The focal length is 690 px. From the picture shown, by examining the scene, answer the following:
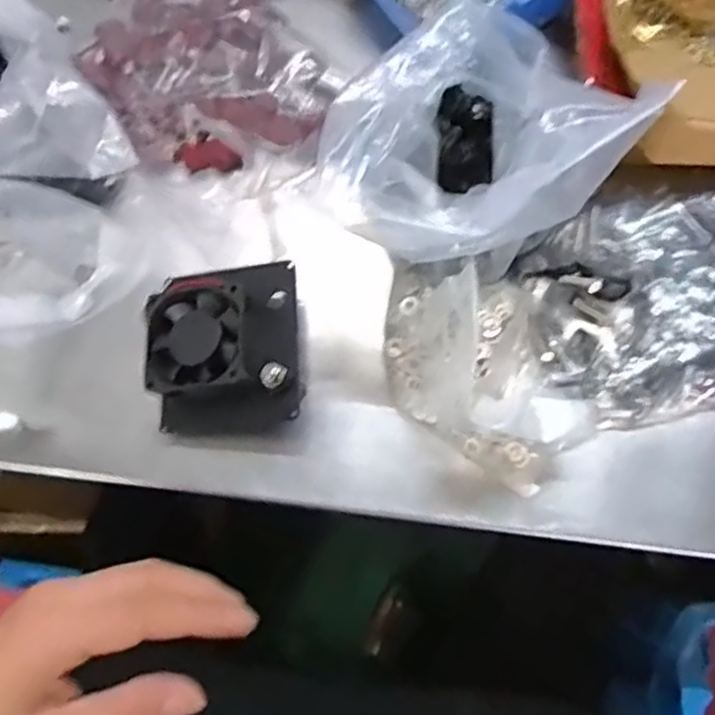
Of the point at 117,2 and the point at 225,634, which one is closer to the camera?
the point at 225,634

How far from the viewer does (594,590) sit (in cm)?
63.0

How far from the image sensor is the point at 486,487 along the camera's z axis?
417 mm

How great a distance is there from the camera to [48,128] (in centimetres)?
35.9

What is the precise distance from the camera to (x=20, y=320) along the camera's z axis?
13.73 inches

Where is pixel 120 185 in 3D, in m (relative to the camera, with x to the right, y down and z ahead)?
(-0.159, -0.116, 0.468)

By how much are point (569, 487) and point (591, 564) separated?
0.265m

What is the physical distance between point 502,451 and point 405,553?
0.899m

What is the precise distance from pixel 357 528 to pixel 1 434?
0.841 m

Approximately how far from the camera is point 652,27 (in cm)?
47.2

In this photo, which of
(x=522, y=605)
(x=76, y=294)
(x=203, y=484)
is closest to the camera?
(x=76, y=294)

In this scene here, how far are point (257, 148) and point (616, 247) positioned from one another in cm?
24.3

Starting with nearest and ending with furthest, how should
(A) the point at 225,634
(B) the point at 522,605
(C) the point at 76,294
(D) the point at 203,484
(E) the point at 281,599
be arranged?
1. (A) the point at 225,634
2. (C) the point at 76,294
3. (D) the point at 203,484
4. (B) the point at 522,605
5. (E) the point at 281,599

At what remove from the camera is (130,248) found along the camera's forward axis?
40.7 cm

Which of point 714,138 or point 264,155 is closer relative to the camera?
point 714,138

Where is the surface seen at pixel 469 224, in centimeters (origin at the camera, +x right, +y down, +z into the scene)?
(5.5, -6.5, 32.9)

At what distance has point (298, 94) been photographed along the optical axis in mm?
450

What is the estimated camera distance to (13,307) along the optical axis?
0.346 m

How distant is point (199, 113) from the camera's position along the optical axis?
0.463 m

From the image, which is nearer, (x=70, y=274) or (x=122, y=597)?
(x=122, y=597)

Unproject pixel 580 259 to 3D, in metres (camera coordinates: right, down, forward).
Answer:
(0.141, -0.061, 0.422)

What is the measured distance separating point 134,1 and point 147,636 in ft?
1.322

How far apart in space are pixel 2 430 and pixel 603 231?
386 mm
